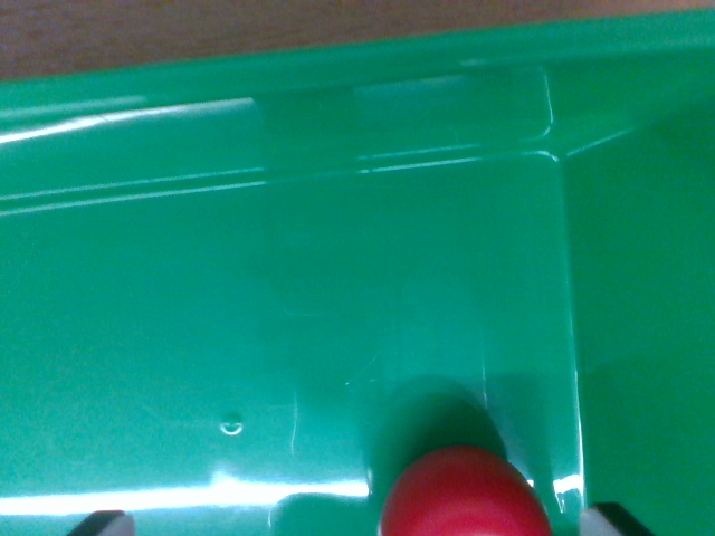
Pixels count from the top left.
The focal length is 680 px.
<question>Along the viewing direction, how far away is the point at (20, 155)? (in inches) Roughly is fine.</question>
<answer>Roughly 9 inches.</answer>
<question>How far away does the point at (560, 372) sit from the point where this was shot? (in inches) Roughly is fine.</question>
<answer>Roughly 13 inches.</answer>
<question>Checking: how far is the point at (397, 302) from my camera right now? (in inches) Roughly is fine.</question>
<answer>Roughly 13 inches.</answer>
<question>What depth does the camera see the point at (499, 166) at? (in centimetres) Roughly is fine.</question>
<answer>Roughly 32 centimetres.</answer>
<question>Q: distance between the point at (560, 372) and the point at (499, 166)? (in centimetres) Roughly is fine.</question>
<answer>Roughly 11 centimetres.</answer>
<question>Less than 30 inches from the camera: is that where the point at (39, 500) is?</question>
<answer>Yep.</answer>
